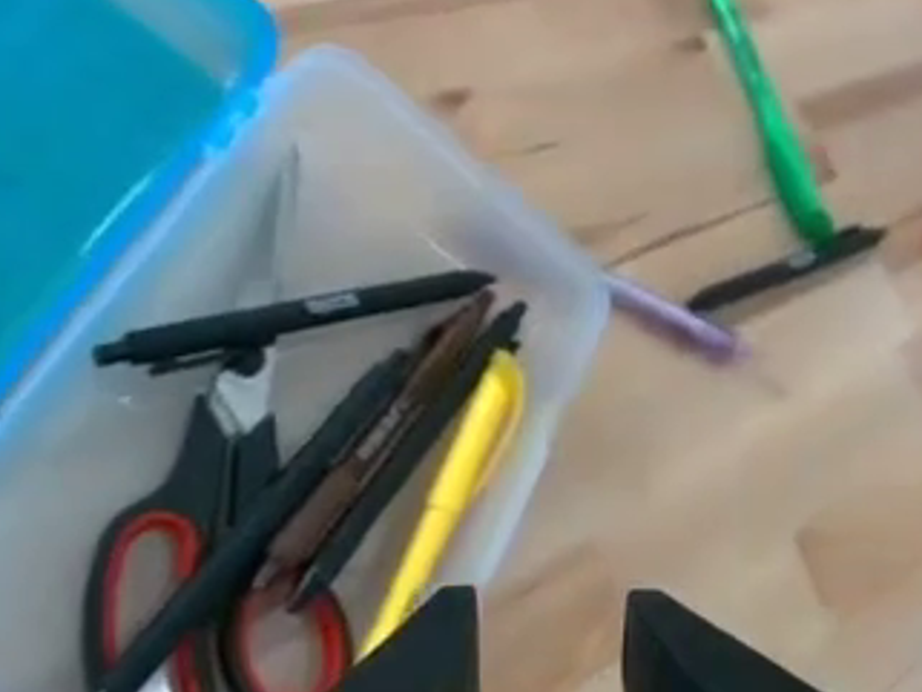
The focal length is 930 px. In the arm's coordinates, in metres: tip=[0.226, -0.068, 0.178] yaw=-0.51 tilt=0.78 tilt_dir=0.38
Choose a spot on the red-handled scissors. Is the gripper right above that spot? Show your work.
Red-handled scissors: at (248, 400)
Where the gripper would land: (168, 663)
Offset right in the picture ~ 0.022 m
Offset up in the picture ~ 0.082 m
Picture right, in the arm's axes = (cos(yaw), sin(yaw)) = (cos(-0.51), sin(-0.51)) = (0.873, -0.488)
Picture up, in the arm's axes = (-sin(yaw), cos(yaw)) = (0.488, 0.873)
Move = offset right * picture right + offset up * picture up = 0.022 * (0.873, -0.488) + 0.082 * (0.488, 0.873) = (0.059, 0.061) m
Target = tip + move = (0.226, -0.068) + (0.059, 0.061) = (0.285, -0.007) m
Length of the move = sqrt(0.059**2 + 0.061**2) = 0.085 m
Lined up (within 0.02 m)? 0.085 >= 0.02, so no
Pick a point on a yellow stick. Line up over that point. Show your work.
Yellow stick: at (446, 501)
Where the gripper would land: (168, 663)
Offset right in the picture ~ 0.087 m
Offset up in the picture ~ 0.055 m
Picture right, in the arm's axes = (cos(yaw), sin(yaw)) = (cos(-0.51), sin(-0.51)) = (0.873, -0.488)
Picture up, in the arm's axes = (-sin(yaw), cos(yaw)) = (0.488, 0.873)
Move = offset right * picture right + offset up * picture up = 0.087 * (0.873, -0.488) + 0.055 * (0.488, 0.873) = (0.103, 0.006) m
Target = tip + move = (0.226, -0.068) + (0.103, 0.006) = (0.329, -0.062) m
Length of the move = sqrt(0.103**2 + 0.006**2) = 0.103 m
Already lined up (within 0.02 m)? 0.103 >= 0.02, so no
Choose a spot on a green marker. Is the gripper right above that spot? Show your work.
Green marker: at (762, 113)
Where the gripper would land: (168, 663)
Offset right in the picture ~ 0.254 m
Offset up in the picture ~ 0.258 m
Picture right, in the arm's axes = (cos(yaw), sin(yaw)) = (cos(-0.51), sin(-0.51)) = (0.873, -0.488)
Picture up, in the arm's axes = (-sin(yaw), cos(yaw)) = (0.488, 0.873)
Move = offset right * picture right + offset up * picture up = 0.254 * (0.873, -0.488) + 0.258 * (0.488, 0.873) = (0.348, 0.101) m
Target = tip + move = (0.226, -0.068) + (0.348, 0.101) = (0.574, 0.033) m
Length of the move = sqrt(0.348**2 + 0.101**2) = 0.362 m
Lined up (within 0.02 m)? 0.362 >= 0.02, so no
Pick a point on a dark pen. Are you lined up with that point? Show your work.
Dark pen: at (788, 268)
Where the gripper would land: (168, 663)
Offset right in the picture ~ 0.264 m
Offset up in the picture ~ 0.181 m
Picture right, in the arm's axes = (cos(yaw), sin(yaw)) = (cos(-0.51), sin(-0.51)) = (0.873, -0.488)
Picture up, in the arm's axes = (-sin(yaw), cos(yaw)) = (0.488, 0.873)
Move = offset right * picture right + offset up * picture up = 0.264 * (0.873, -0.488) + 0.181 * (0.488, 0.873) = (0.319, 0.029) m
Target = tip + move = (0.226, -0.068) + (0.319, 0.029) = (0.545, -0.039) m
Length of the move = sqrt(0.319**2 + 0.029**2) = 0.320 m
Lined up (within 0.02 m)? 0.320 >= 0.02, so no
